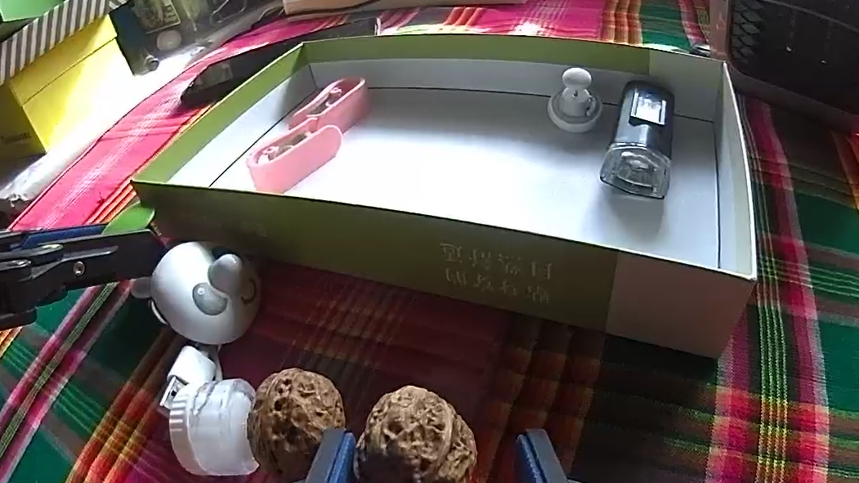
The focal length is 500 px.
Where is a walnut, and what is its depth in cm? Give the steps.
Position in the image: (418, 455)
Edges: (363, 433), (471, 472)
Apparent size = √((471 − 363)² + (472 − 433)²) = 115 px
True size ≈ 2.6 cm
Distance from the camera = focal length × true size / apparent size = 500 × 2.6 / 115 = 11.3 cm
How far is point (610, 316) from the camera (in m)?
0.139
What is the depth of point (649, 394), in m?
0.132
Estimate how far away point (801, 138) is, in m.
0.199
